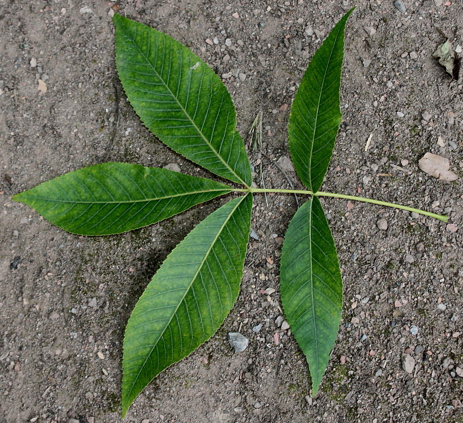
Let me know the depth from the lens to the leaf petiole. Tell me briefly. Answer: The depth of the leaf petiole is 49.4 cm.
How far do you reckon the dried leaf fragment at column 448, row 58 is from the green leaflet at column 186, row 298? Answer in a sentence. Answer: The Euclidean distance from the dried leaf fragment at column 448, row 58 to the green leaflet at column 186, row 298 measures 29.4 cm.
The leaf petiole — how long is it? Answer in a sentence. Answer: Measured end to end, the leaf petiole is approximately 17.6 cm.
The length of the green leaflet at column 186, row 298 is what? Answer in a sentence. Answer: At full length, the green leaflet at column 186, row 298 measures close to 19.5 cm.
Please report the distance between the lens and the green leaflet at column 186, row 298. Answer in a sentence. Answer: The estimated depth of the green leaflet at column 186, row 298 from the camera is 46.4 cm.
